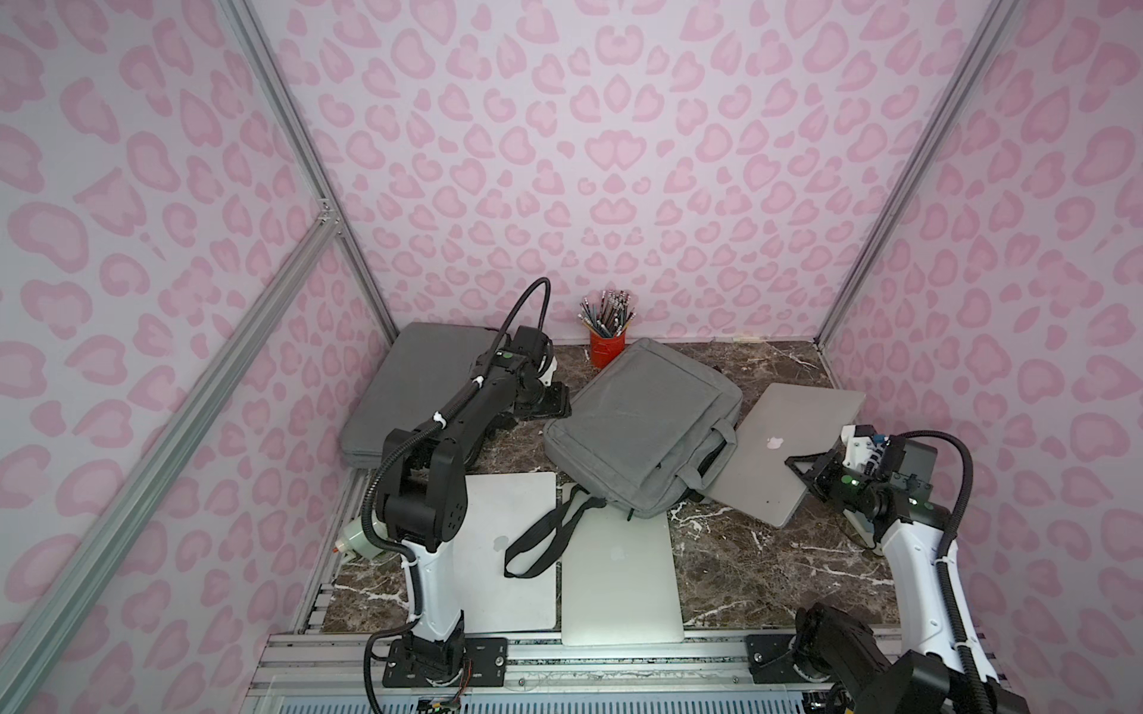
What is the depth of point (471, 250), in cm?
106.1
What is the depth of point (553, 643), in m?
0.784
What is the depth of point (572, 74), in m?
0.798
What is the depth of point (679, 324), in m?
1.241
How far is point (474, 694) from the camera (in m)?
0.726
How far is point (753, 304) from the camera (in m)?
1.181
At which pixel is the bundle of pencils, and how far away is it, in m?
(608, 319), 1.113 m
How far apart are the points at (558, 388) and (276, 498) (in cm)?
54.9
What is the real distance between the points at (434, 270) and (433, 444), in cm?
68.1
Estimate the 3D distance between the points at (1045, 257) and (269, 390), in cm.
128.5
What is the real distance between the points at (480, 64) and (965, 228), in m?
0.922
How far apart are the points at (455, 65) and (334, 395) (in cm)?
70.8
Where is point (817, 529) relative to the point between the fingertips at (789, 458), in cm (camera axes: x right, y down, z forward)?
9.3, 15.7, 8.3
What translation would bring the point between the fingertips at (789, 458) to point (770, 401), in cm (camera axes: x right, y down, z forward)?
3.6, -9.6, 17.6
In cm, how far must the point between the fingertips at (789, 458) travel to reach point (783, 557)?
20.8
